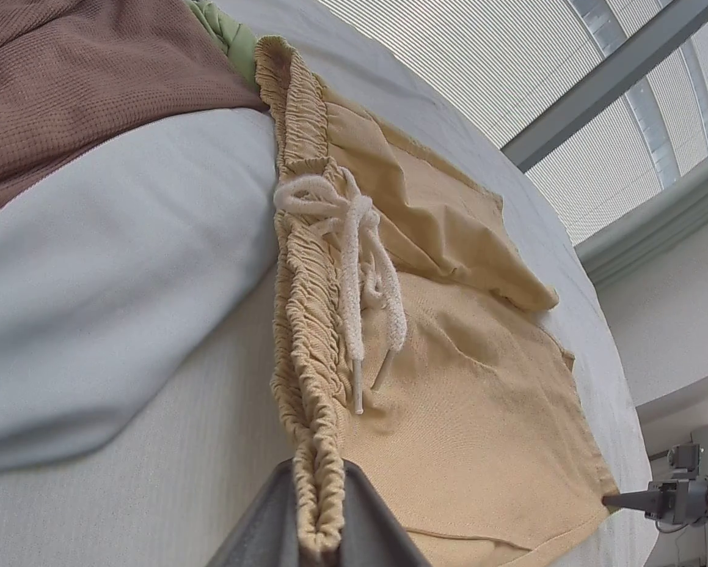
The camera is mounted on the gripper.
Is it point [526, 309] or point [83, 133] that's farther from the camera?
Point [526, 309].
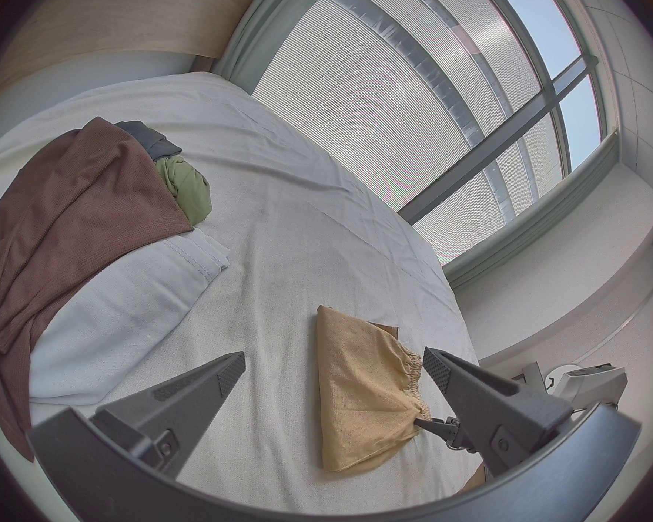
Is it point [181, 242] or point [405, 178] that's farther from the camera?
Point [405, 178].
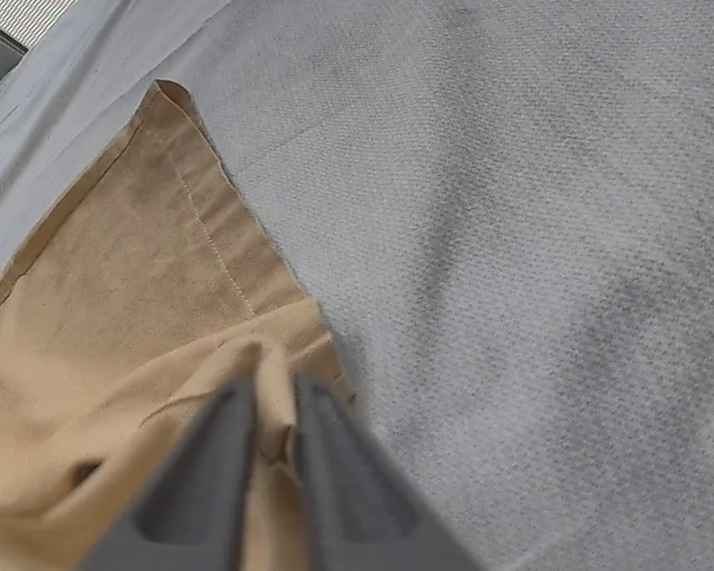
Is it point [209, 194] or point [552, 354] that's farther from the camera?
Point [209, 194].
